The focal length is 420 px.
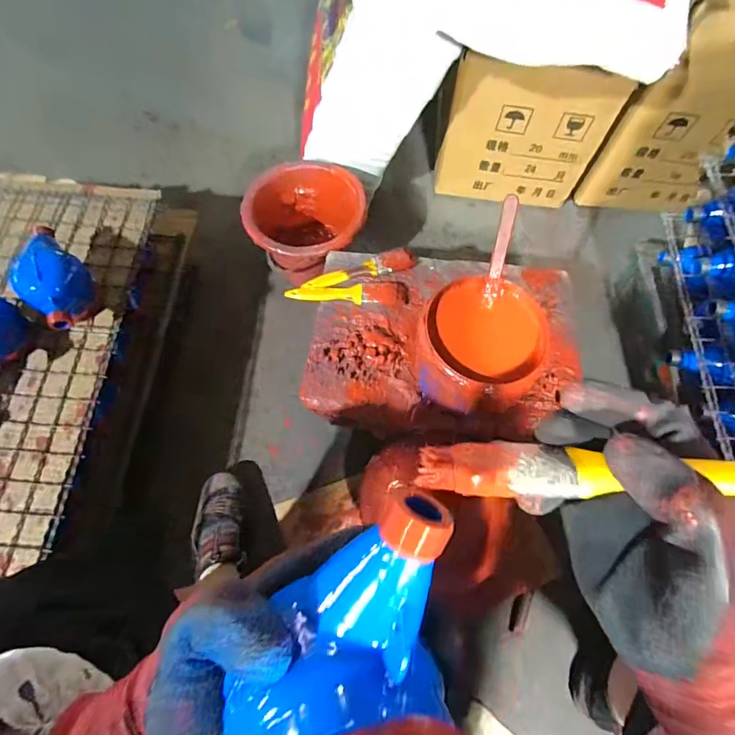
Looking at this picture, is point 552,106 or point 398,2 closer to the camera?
point 398,2

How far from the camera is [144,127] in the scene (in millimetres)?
949

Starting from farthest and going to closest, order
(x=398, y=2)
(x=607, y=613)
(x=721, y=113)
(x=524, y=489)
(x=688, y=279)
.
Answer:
(x=721, y=113) → (x=688, y=279) → (x=398, y=2) → (x=607, y=613) → (x=524, y=489)

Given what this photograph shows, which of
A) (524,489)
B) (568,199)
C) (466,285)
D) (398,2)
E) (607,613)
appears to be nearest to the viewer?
(524,489)

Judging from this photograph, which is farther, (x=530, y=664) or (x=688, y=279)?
(x=688, y=279)

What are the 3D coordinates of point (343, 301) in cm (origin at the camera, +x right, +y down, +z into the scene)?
(-3.4, -9.7, 61.6)

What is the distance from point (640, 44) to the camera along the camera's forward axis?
54.0cm

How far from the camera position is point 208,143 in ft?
3.397

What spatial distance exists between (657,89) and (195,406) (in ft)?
3.121

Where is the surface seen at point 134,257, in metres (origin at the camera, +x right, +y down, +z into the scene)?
(-0.355, -0.167, 0.640)

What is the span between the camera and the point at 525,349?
1.559 ft

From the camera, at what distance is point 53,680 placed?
21.4 centimetres

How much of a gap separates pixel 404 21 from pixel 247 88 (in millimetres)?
585

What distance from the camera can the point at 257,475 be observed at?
710 mm

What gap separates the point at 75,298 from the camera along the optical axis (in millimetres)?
566

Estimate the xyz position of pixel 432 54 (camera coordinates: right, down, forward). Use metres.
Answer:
(0.094, -0.455, 0.612)

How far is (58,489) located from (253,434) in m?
0.287

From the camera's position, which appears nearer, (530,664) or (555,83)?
(530,664)

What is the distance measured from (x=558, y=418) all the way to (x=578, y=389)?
18mm

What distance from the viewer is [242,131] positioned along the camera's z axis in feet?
3.438

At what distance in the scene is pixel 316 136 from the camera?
786 millimetres

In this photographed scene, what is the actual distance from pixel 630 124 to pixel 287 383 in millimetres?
790

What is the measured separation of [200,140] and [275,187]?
41.2cm
